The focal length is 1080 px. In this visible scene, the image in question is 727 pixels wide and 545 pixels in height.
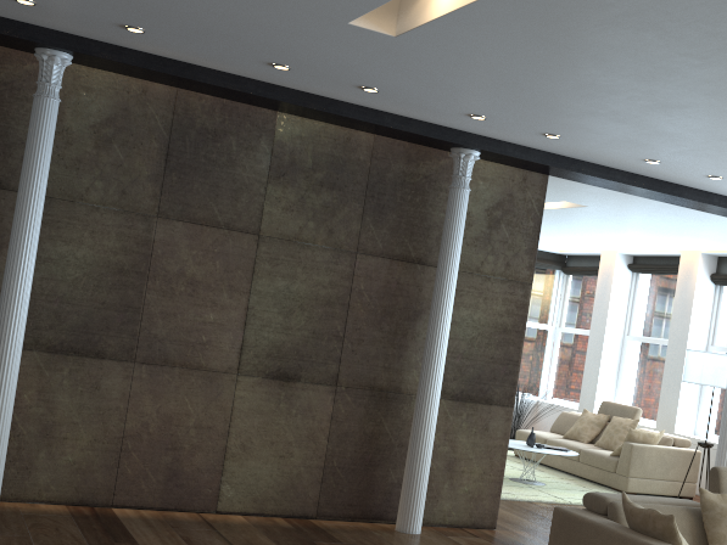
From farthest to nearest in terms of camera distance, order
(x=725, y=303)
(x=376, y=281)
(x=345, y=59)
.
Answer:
1. (x=725, y=303)
2. (x=376, y=281)
3. (x=345, y=59)

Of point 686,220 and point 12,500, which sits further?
point 686,220

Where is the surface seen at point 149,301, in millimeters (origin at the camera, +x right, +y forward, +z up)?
(-1454, 7539, -199)

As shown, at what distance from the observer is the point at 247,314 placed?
7.79 metres

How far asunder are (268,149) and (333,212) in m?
0.65

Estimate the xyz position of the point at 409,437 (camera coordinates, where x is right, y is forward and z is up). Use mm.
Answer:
(357, 8271, -1269)

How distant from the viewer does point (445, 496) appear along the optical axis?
8387 mm

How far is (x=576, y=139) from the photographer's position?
24.7 feet

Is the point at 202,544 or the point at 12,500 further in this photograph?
the point at 12,500

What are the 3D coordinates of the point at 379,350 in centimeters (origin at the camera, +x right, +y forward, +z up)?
(12, 817, -59)

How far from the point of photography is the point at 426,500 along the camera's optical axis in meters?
8.33

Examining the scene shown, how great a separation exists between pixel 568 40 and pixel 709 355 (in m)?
6.94

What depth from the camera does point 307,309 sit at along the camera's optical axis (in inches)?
313

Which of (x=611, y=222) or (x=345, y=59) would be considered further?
(x=611, y=222)

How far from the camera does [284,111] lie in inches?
306

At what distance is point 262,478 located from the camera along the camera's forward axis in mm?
7850

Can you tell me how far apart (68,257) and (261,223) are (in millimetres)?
1324

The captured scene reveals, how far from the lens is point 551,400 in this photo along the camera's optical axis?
54.9ft

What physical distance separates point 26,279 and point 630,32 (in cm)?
408

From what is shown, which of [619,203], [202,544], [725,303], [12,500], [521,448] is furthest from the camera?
[725,303]

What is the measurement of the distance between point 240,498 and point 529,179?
334 cm

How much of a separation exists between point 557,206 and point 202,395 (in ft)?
17.0

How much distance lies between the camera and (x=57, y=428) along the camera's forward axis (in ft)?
24.1
